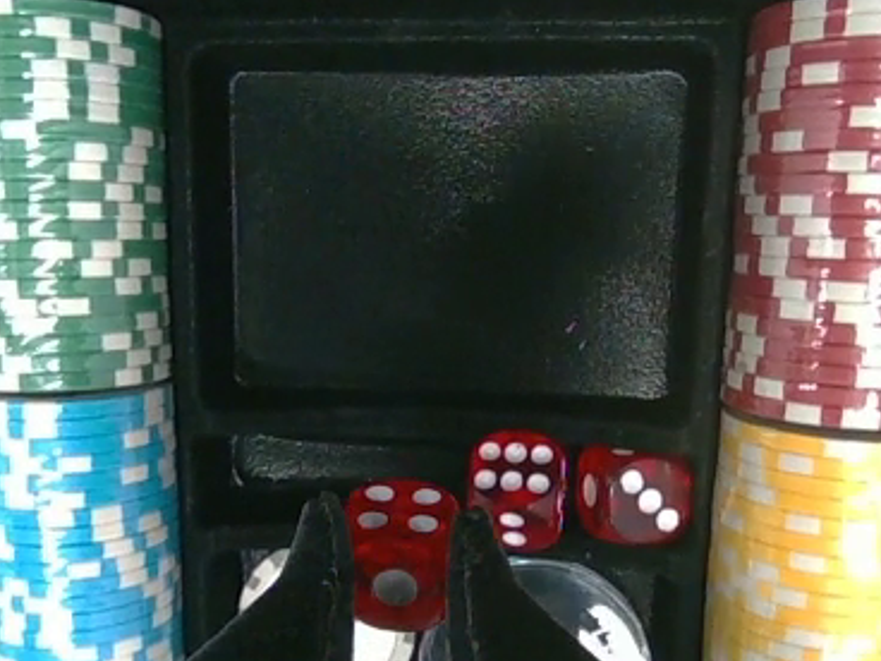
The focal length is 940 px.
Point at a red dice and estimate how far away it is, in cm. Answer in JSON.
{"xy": [633, 492], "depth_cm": 17.7}
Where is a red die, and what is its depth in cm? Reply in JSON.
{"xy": [398, 516], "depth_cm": 13.4}
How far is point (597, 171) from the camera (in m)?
0.185
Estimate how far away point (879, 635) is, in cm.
15.7
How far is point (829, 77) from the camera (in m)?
0.145
